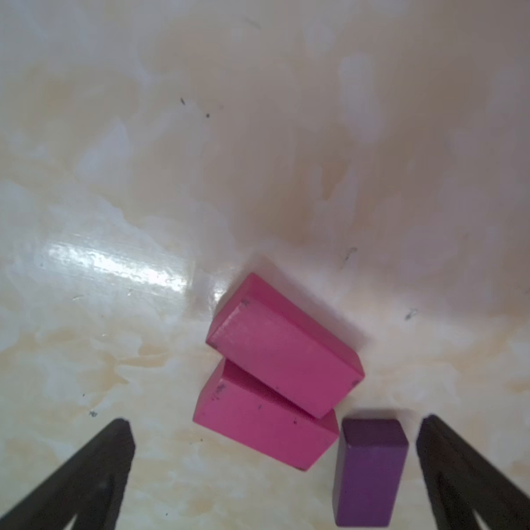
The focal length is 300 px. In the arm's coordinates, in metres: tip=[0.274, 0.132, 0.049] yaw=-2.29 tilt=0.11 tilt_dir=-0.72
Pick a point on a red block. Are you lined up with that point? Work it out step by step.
Red block: pixel (240, 407)
Where the gripper would land: (271, 375)
Error right in the image ≈ -0.014 m
Error up in the image ≈ -0.016 m
Image right, in the arm's axes = (cos(yaw), sin(yaw)) = (cos(-2.29), sin(-2.29)) = (-0.659, -0.752)
Image up, in the arm's axes = (-sin(yaw), cos(yaw)) = (0.752, -0.659)
Move = error right * image right + error up * image up = -0.014 * (-0.659, -0.752) + (-0.016) * (0.752, -0.659) = (-0.003, 0.021) m
New position = tip + move = (0.274, 0.132) + (-0.003, 0.021) = (0.271, 0.153) m
Distance to move = sqrt((-0.003)^2 + 0.021^2) = 0.021 m
Lined up (within 0.02 m)? 0.021 >= 0.02, so no
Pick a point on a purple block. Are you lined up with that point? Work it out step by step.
Purple block: pixel (372, 442)
Where the gripper would land: (271, 375)
Error right in the image ≈ 0.047 m
Error up in the image ≈ -0.040 m
Image right, in the arm's axes = (cos(yaw), sin(yaw)) = (cos(-2.29), sin(-2.29)) = (-0.659, -0.752)
Image up, in the arm's axes = (-sin(yaw), cos(yaw)) = (0.752, -0.659)
Move = error right * image right + error up * image up = 0.047 * (-0.659, -0.752) + (-0.040) * (0.752, -0.659) = (-0.061, -0.009) m
New position = tip + move = (0.274, 0.132) + (-0.061, -0.009) = (0.213, 0.123) m
Distance to move = sqrt((-0.061)^2 + (-0.009)^2) = 0.062 m
Lined up (within 0.02 m)? 0.062 >= 0.02, so no
